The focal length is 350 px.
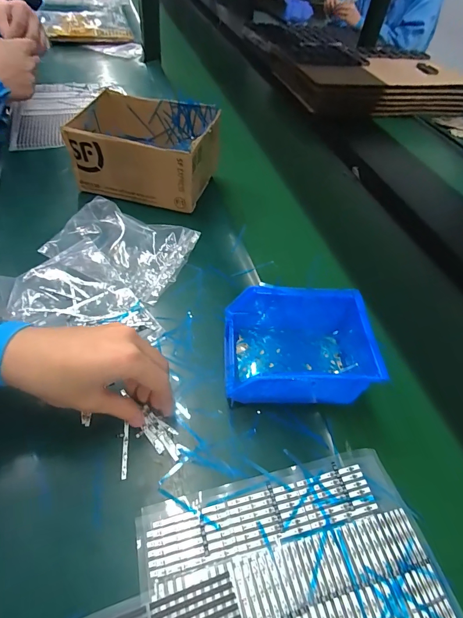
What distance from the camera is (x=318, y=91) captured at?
88.9 cm

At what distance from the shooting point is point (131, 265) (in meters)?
0.452

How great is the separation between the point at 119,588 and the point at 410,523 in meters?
0.242

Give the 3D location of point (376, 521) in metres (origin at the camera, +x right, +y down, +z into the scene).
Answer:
(0.121, 0.177, 0.289)

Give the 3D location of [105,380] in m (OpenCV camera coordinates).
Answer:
(-0.100, 0.057, 0.276)

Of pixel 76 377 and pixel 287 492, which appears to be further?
pixel 287 492

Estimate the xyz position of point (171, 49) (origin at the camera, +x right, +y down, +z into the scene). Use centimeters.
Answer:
(-22.0, -95.8, 127.9)

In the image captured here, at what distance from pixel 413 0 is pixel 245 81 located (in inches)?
33.49

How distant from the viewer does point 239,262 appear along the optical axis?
48.2cm

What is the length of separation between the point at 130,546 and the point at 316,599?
14.7cm

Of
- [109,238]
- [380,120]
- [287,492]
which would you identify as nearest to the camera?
[287,492]

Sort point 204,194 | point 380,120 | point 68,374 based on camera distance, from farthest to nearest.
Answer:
point 380,120 → point 204,194 → point 68,374

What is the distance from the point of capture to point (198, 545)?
10.83 inches

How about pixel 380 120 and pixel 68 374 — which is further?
pixel 380 120

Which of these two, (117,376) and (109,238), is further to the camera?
(109,238)

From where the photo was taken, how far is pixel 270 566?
0.881 ft

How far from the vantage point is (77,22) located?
102.9 cm

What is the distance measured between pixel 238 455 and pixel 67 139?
486 mm

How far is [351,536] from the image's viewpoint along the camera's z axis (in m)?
0.283

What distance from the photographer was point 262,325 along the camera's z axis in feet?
1.286

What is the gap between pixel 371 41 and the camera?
1147 mm

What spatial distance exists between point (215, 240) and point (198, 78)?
3.528 feet

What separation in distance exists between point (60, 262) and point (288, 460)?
367 millimetres
